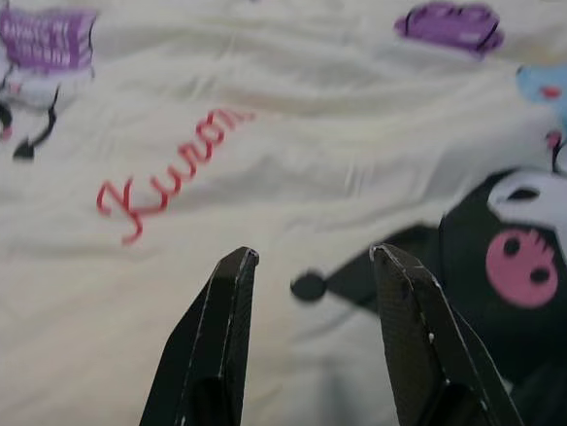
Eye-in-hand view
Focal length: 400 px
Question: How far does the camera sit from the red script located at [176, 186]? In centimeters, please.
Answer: 24.5cm.

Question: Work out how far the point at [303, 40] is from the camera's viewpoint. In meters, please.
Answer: Somewhere near 0.308m.

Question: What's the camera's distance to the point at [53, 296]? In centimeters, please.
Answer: That's 21.5cm.

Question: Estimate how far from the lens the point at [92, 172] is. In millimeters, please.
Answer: It's roughly 257mm from the lens.

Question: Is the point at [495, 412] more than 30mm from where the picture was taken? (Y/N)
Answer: Y

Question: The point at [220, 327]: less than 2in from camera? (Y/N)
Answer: N

